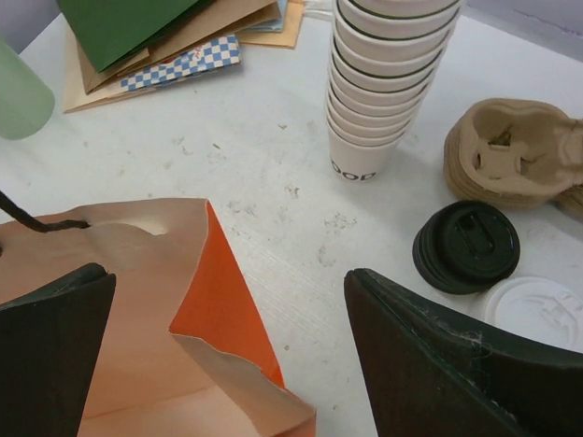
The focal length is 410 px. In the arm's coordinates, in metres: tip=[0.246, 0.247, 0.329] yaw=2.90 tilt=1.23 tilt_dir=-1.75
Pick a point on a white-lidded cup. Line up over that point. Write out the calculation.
White-lidded cup: at (379, 27)
Where the gripper would land: (281, 340)
Error right in the picture: about 0.085 m
Error up in the picture: about 0.177 m
Picture right, in the arm's axes = (cos(yaw), sin(yaw)) = (cos(2.90), sin(2.90)) = (-0.971, 0.239)
Picture up, in the arm's axes = (-sin(yaw), cos(yaw)) = (-0.239, -0.971)
Move = error right * picture right + error up * picture up = 0.085 * (-0.971, 0.239) + 0.177 * (-0.239, -0.971) = (-0.125, -0.152) m
Goal = tip + move = (0.246, 0.247) + (-0.125, -0.152) = (0.121, 0.095) m
Distance to move = sqrt((-0.125)^2 + (-0.152)^2) = 0.197 m
Lined up before moving (within 0.02 m)? 0.197 >= 0.02, so no
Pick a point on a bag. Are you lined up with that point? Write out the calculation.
Bag: at (167, 394)
Where the gripper would land: (281, 340)
Error right in the picture: about -0.116 m
Error up in the picture: about -0.056 m
Picture right, in the arm's axes = (cos(yaw), sin(yaw)) = (cos(2.90), sin(2.90)) = (-0.971, 0.239)
Picture up, in the arm's axes = (-sin(yaw), cos(yaw)) = (-0.239, -0.971)
Move = error right * picture right + error up * picture up = -0.116 * (-0.971, 0.239) + (-0.056) * (-0.239, -0.971) = (0.126, 0.027) m
Goal = tip + move = (0.246, 0.247) + (0.126, 0.027) = (0.372, 0.274) m
Distance to move = sqrt(0.126^2 + 0.027^2) = 0.129 m
Lined up (within 0.02 m)? 0.129 >= 0.02, so no
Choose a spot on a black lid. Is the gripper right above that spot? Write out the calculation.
Black lid: at (464, 251)
Where the gripper would land: (281, 340)
Error right in the picture: about 0.182 m
Error up in the picture: about 0.075 m
Picture right, in the arm's axes = (cos(yaw), sin(yaw)) = (cos(2.90), sin(2.90)) = (-0.971, 0.239)
Picture up, in the arm's axes = (-sin(yaw), cos(yaw)) = (-0.239, -0.971)
Move = error right * picture right + error up * picture up = 0.182 * (-0.971, 0.239) + 0.075 * (-0.239, -0.971) = (-0.195, -0.029) m
Goal = tip + move = (0.246, 0.247) + (-0.195, -0.029) = (0.051, 0.218) m
Distance to move = sqrt((-0.195)^2 + (-0.029)^2) = 0.197 m
Lined up (within 0.02 m)? 0.197 >= 0.02, so no
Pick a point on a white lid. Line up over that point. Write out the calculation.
White lid: at (531, 307)
Where the gripper would land: (281, 340)
Error right in the picture: about 0.231 m
Error up in the picture: about 0.021 m
Picture right, in the arm's axes = (cos(yaw), sin(yaw)) = (cos(2.90), sin(2.90)) = (-0.971, 0.239)
Picture up, in the arm's axes = (-sin(yaw), cos(yaw)) = (-0.239, -0.971)
Move = error right * picture right + error up * picture up = 0.231 * (-0.971, 0.239) + 0.021 * (-0.239, -0.971) = (-0.229, 0.035) m
Goal = tip + move = (0.246, 0.247) + (-0.229, 0.035) = (0.017, 0.282) m
Distance to move = sqrt((-0.229)^2 + 0.035^2) = 0.232 m
Lined up before moving (within 0.02 m)? 0.232 >= 0.02, so no
